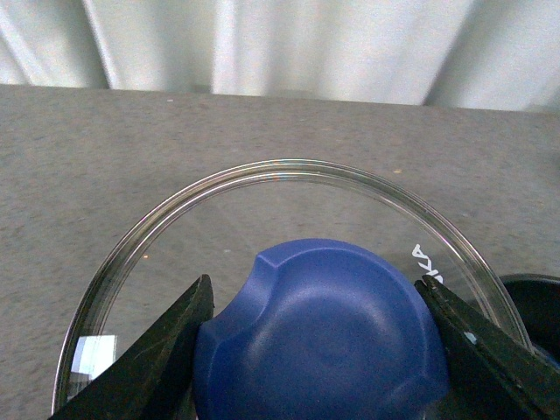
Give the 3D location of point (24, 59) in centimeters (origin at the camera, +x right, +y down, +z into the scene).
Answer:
(-29.9, -18.3, 40.7)

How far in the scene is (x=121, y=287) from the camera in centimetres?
13.5

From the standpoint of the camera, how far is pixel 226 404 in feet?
0.246

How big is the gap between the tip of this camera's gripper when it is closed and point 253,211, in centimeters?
7.2

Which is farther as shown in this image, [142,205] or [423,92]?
[423,92]

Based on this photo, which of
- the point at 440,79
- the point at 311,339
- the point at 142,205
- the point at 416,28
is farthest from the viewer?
the point at 440,79

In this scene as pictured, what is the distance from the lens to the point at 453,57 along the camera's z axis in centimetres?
43.3

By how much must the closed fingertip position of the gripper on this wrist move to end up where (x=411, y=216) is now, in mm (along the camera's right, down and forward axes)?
(49, -21, 50)

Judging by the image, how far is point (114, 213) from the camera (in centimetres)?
33.9

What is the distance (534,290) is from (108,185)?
379mm

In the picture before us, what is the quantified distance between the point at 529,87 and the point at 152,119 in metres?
0.483

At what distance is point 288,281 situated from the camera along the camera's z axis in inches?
3.43

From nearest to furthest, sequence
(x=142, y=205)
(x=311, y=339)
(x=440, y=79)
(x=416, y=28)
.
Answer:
(x=311, y=339) < (x=142, y=205) < (x=416, y=28) < (x=440, y=79)

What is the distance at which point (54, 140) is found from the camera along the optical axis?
1.295 ft

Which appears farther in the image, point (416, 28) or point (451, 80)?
point (451, 80)

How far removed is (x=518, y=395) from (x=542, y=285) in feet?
0.692

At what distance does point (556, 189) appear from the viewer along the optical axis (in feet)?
1.311

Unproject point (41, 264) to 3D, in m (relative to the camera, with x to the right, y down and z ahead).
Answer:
(-0.207, 0.043, 0.301)

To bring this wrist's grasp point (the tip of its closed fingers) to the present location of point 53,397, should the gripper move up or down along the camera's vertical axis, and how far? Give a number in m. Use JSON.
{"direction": "down", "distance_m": 0.036}

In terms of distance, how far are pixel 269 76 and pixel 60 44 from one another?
244mm

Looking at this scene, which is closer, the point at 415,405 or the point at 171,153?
the point at 415,405

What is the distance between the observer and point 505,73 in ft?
1.410

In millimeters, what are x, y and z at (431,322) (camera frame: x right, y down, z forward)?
(37, 26, 84)

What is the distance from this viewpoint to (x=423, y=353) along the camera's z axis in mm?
79

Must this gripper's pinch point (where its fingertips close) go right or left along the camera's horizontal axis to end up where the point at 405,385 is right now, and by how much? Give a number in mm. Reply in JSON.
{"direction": "right", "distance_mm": 20}

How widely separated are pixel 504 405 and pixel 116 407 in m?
0.070

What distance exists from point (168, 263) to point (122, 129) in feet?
1.066
